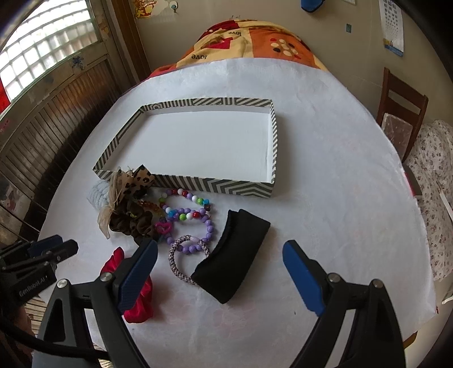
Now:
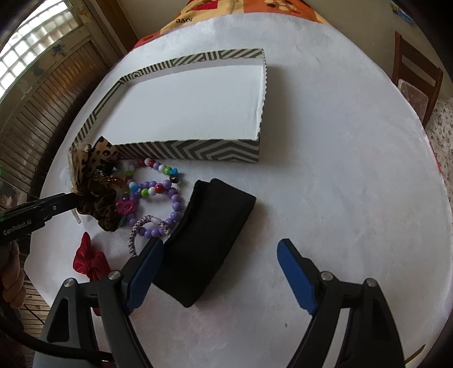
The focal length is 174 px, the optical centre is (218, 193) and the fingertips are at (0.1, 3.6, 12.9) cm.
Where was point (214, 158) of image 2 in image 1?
[238, 193]
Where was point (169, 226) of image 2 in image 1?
[205, 243]
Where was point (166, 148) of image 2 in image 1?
[201, 183]
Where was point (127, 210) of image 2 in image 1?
[165, 230]
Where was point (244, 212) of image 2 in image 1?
[262, 234]
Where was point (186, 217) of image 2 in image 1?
[225, 237]
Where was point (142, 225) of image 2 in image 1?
[181, 242]
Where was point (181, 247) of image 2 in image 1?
[220, 259]
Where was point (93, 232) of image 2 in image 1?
[124, 247]
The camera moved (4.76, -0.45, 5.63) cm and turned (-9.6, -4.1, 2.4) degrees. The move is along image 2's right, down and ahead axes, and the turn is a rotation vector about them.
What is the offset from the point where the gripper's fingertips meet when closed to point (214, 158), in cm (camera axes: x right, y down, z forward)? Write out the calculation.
In image 1: (238, 193)
Lens distortion: small
With the camera's turn undone = (238, 193) rotated by (9.6, 4.1, -2.4) degrees = (251, 162)
Shift in x = 251 - 214 = 37 px
Pixels from centre = 251 - 218 = 33 px
Depth = (focal length × move right - pixels from centre × move ahead) / shift = (174 × 4.76 - 33 × 5.63) / 37 = (828.24 - 185.79) / 37 = 642.45 / 37 = 17.4 cm
Right of the camera = (x - centre x) × depth / focal length = (214 - 218) × 17.4 / 174 = -0.4 cm
Down from the camera = (y - centre y) × depth / focal length = (158 - 193) × 17.4 / 174 = -3.5 cm
From the fingertips = (right, down, depth) - fingertips = (-0.4, -3.5, 17.4) - (0.1, 3.6, 12.9) = (-0.5, -7.1, 4.5) cm
Between the fingers? no
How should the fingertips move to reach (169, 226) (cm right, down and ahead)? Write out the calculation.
In image 1: (205, 243)
Lens distortion: small
With the camera's turn undone = (205, 243) rotated by (9.6, 4.1, -2.4) degrees = (219, 213)
Shift in x = 219 - 169 = 50 px
Pixels from centre = 219 - 218 = 1 px
Depth = (focal length × move right - pixels from centre × move ahead) / shift = (174 × 4.76 - 1 × 5.63) / 50 = (828.24 - 5.63) / 50 = 822.61 / 50 = 16.5 cm
Right of the camera ≈ -4.9 cm
Down from the camera ≈ 3.2 cm
From the fingertips = (right, down, depth) - fingertips = (-4.9, 3.2, 16.5) - (0.1, 3.6, 12.9) = (-5.0, -0.4, 3.6) cm
Between the fingers? no
